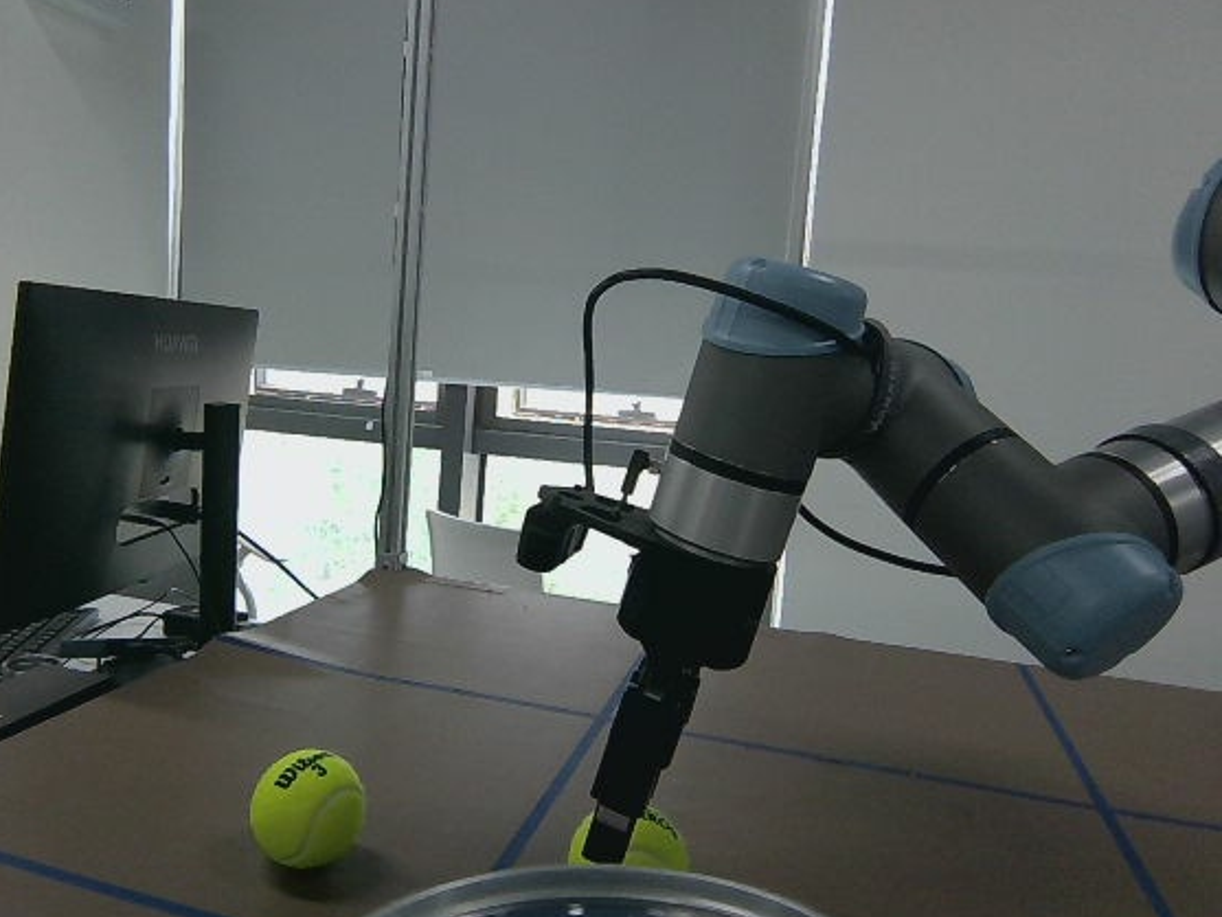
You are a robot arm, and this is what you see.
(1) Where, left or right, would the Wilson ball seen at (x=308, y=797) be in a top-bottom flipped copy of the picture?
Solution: left
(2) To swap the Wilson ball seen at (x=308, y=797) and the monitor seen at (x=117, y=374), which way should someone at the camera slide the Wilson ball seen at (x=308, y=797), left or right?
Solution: left
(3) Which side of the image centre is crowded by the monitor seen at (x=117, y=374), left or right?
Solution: left
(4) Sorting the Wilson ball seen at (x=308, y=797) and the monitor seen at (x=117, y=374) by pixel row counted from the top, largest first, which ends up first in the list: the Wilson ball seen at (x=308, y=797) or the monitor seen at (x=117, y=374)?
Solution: the Wilson ball
